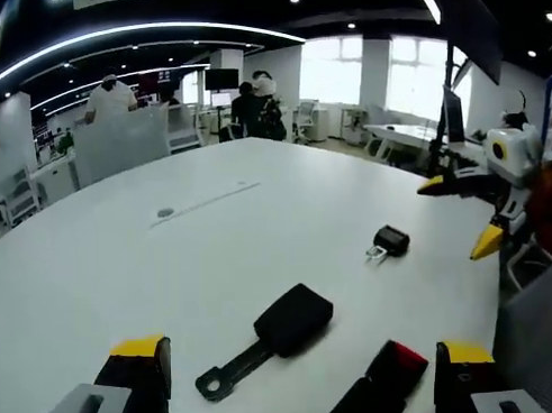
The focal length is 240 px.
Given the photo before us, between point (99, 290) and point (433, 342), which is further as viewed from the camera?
point (99, 290)

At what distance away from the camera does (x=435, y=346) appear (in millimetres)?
184

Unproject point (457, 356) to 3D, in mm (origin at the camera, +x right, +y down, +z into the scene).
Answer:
(72, 59, 60)

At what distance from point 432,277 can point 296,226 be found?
239 millimetres

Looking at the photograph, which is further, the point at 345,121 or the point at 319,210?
the point at 345,121

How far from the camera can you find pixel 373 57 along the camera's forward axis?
3.788 meters

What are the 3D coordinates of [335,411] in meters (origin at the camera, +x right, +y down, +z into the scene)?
(0.041, 0.154, 0.125)

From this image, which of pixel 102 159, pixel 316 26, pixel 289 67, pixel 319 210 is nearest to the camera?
pixel 319 210

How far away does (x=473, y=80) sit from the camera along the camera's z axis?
2.570 m

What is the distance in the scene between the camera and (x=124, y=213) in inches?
18.24

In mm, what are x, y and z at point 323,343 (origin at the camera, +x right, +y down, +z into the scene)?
(46, 140, 210)

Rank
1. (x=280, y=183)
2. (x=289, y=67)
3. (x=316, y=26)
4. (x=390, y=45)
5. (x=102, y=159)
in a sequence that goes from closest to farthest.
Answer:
(x=280, y=183), (x=102, y=159), (x=390, y=45), (x=316, y=26), (x=289, y=67)

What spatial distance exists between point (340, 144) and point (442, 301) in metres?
4.282

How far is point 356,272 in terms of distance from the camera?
0.303m

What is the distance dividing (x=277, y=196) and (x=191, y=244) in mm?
220

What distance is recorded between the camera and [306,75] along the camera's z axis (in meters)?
4.981

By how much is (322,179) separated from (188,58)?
7.226m

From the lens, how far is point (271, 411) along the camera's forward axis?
14.7 cm

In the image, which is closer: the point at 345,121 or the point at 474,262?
the point at 474,262

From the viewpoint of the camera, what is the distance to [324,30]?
13.905 ft

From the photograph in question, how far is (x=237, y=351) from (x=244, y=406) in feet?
0.198

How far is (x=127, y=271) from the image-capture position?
0.306m

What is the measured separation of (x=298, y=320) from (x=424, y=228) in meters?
0.332
